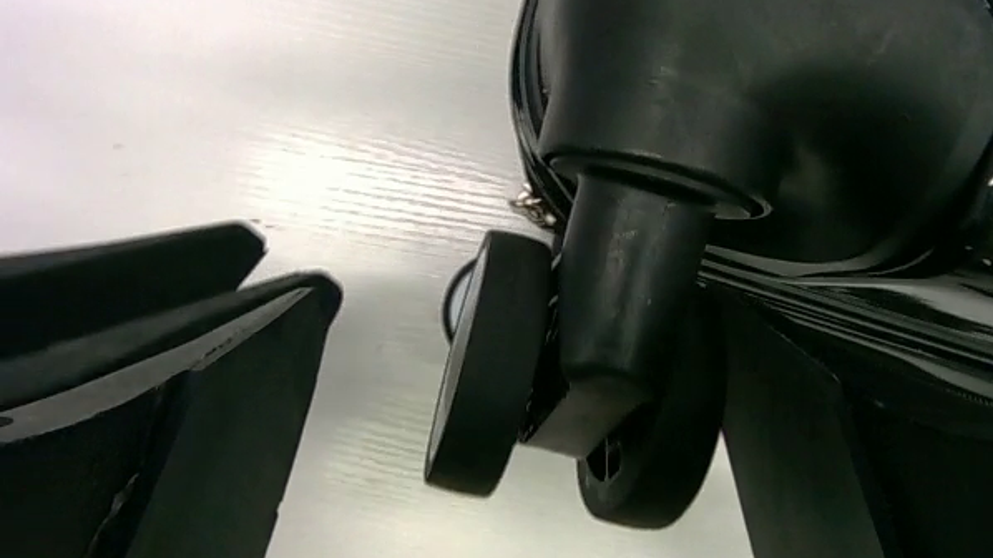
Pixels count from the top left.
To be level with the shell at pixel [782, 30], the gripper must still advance 1.0 centimetres.
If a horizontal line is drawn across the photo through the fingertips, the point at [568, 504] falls below it.
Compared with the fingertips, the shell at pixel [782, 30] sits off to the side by 4.6 centimetres right.
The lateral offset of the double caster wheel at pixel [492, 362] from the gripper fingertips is 0.3 centimetres left.
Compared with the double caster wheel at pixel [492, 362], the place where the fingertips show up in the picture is higher.
